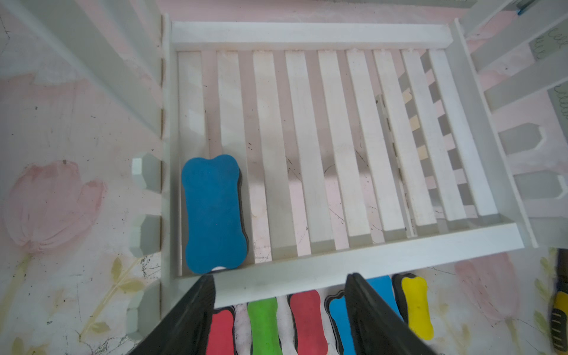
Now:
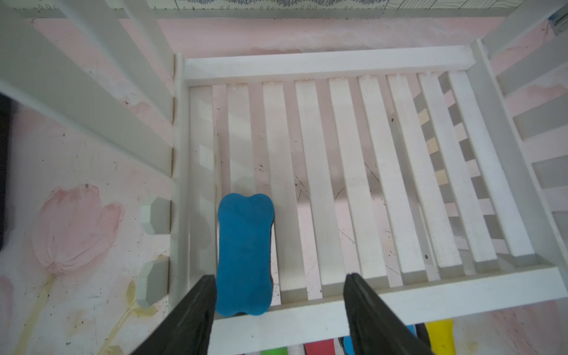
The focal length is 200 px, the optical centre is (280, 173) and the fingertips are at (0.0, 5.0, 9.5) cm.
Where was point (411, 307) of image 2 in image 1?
[390, 259]
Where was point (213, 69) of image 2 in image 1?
[202, 34]
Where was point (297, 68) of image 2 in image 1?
[287, 37]
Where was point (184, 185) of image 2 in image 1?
[174, 147]
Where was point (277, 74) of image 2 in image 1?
[267, 42]
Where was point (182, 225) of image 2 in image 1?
[173, 185]
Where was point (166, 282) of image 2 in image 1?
[159, 239]
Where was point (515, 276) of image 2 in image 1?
[481, 230]
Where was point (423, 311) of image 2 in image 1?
[401, 261]
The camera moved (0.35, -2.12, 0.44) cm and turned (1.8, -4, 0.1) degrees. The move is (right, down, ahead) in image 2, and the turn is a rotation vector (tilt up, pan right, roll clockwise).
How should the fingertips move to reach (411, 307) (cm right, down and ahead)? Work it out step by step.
Match in image 1: (390, 259)
Lens distortion: small
Corrected for the turn = (390, 259) rotated by (-1.8, 4, -0.1) degrees = (411, 270)
Shift in y = 270 - 307 = -37 px
Pixels from centre = 270 - 173 = 97 px
Depth = (focal length × move down - pixels from centre × move ahead) / shift = (200 × (-2.12) - 97 × 0.44) / (-37) = (-424 - 42.68) / (-37) = -466.68 / (-37) = 12.6 cm
Right of the camera ≈ 8.3 cm
Down from the camera ≈ 8.0 cm
Offset = (right, down, depth) - fingertips = (8.3, 8.0, 12.6) - (0.0, 5.0, 9.5) = (8.3, 3.0, 3.1) cm
Would closing now pinch that exact spot? no
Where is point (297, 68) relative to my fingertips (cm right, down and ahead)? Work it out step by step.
Match in image 1: (287, 37)
Lens distortion: small, but non-square pixels can throw off triangulation
Estimated depth ≈ 17.7 cm
Right of the camera ≈ 1.5 cm
Down from the camera ≈ -8.7 cm
Offset = (right, down, depth) - fingertips = (1.5, -8.7, 17.7) - (0.0, 5.0, 9.5) = (1.5, -13.7, 8.2) cm
Would closing now pinch that exact spot? no
